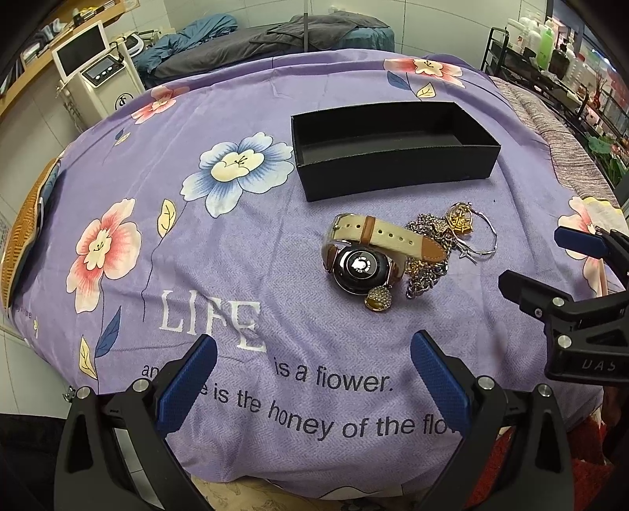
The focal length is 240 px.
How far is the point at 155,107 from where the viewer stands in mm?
404

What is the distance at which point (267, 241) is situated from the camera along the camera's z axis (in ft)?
0.628

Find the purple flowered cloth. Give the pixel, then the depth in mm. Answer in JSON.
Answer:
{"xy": [236, 244], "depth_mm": 193}

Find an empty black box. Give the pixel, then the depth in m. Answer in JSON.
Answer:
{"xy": [393, 173], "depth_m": 0.185}

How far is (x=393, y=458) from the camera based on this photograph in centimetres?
10.3

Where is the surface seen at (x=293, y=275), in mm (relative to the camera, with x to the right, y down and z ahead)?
(-15, 7, 174)

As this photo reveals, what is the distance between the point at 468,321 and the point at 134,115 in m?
0.761

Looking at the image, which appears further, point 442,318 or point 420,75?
point 420,75

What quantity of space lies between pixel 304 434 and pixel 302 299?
3.57 inches

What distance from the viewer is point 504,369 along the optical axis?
0.116 metres

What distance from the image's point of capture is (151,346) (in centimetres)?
15.9

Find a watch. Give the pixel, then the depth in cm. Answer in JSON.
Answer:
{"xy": [360, 265], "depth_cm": 16.1}

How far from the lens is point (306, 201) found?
0.208 meters

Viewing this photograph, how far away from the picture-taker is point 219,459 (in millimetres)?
117

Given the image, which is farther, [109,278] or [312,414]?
[109,278]

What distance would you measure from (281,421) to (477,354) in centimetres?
13.6

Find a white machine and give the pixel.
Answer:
(94,79)

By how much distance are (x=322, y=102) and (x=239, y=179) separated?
0.183 metres

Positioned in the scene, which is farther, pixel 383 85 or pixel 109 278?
pixel 383 85

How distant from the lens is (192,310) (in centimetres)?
17.0

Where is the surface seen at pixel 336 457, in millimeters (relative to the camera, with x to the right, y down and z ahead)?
(13, 113, 109)
